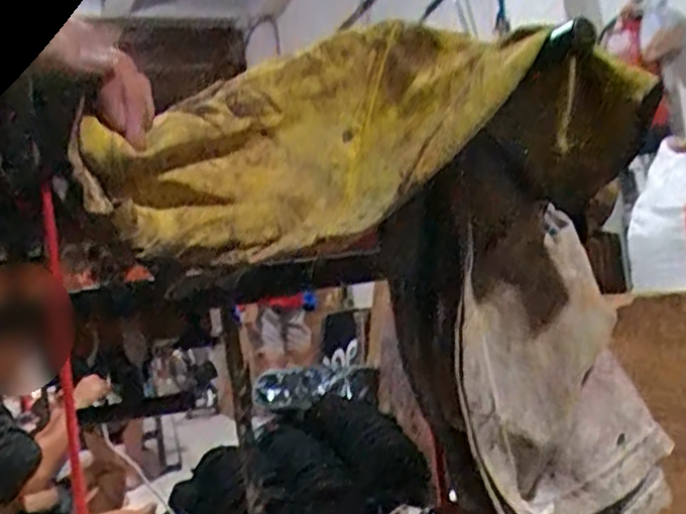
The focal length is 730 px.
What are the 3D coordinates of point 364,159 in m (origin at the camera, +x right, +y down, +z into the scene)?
(0.012, -0.052, 0.391)

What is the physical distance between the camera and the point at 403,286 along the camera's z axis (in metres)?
0.480

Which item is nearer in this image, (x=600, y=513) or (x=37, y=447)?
(x=600, y=513)

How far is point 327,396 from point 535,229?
2213 millimetres

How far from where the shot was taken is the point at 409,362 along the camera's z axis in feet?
1.575

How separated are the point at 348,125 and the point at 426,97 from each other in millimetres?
45

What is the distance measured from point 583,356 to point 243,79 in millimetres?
238

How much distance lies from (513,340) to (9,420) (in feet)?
6.089

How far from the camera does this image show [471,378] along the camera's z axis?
1.274 ft

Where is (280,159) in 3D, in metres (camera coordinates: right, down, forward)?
(-0.034, -0.054, 0.408)

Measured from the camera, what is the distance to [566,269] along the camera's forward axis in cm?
39.0

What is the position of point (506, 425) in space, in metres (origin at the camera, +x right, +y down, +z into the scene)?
(0.085, 0.088, 0.383)

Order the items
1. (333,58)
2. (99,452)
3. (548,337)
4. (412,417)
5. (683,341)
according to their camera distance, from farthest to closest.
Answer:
(99,452)
(412,417)
(683,341)
(333,58)
(548,337)

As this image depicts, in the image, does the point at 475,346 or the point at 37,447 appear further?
the point at 37,447

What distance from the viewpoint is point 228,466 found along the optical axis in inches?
99.28

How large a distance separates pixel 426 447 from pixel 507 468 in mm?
1985

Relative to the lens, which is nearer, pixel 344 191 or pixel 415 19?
pixel 344 191

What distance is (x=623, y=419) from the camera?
410 mm

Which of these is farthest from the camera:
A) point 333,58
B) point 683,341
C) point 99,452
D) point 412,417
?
point 99,452

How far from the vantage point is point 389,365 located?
254.8 cm

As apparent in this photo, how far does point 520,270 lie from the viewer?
0.396 metres

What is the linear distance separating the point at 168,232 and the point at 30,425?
1.817 meters

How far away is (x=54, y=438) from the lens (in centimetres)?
215.7
